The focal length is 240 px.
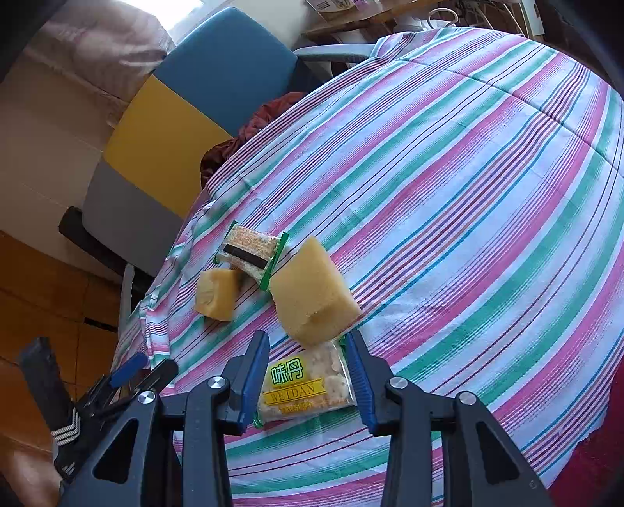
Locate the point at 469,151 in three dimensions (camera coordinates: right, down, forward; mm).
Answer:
(149, -111, 161)

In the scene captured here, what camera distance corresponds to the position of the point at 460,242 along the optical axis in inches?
5.90

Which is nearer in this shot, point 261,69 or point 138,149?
point 261,69

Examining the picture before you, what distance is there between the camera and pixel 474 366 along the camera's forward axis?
0.380 feet

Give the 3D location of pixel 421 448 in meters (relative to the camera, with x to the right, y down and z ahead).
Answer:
(0.030, 0.047, 0.046)

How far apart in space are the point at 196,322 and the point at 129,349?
40.9 cm

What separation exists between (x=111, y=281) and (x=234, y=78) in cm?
145.2

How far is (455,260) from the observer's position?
148mm

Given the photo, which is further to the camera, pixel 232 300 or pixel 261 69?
pixel 261 69

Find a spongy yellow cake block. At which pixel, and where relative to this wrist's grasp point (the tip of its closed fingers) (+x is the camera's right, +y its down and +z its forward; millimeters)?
(312, 296), offset (3, -20, 41)

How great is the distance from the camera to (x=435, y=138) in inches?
7.32

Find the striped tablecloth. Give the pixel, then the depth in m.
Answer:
(468, 187), 0.155 m

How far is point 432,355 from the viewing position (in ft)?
0.45

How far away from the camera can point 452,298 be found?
14.1cm

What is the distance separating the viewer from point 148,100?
0.54m

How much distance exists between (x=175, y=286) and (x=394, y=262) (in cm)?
37.8

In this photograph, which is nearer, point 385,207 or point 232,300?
point 385,207

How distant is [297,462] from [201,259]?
0.31 m

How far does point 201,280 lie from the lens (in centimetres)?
27.8

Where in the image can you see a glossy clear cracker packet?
(306, 383)
